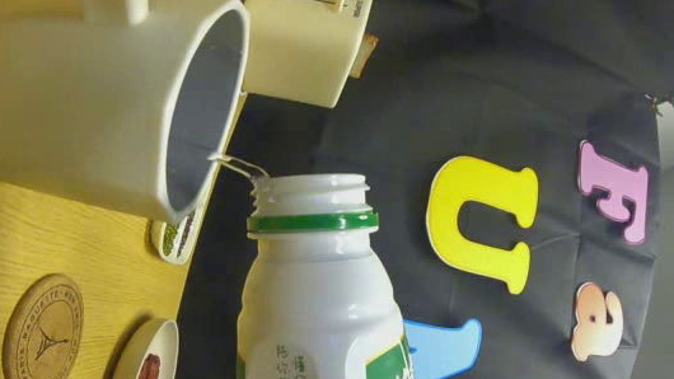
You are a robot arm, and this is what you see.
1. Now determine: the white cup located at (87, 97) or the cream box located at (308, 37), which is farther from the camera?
The cream box
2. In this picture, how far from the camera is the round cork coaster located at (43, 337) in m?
Around 0.174 meters
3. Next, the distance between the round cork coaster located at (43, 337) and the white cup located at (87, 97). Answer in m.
Around 0.173 meters
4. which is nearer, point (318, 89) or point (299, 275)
Point (299, 275)
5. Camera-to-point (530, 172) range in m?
Around 0.894 meters
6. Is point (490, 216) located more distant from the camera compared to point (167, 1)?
Yes
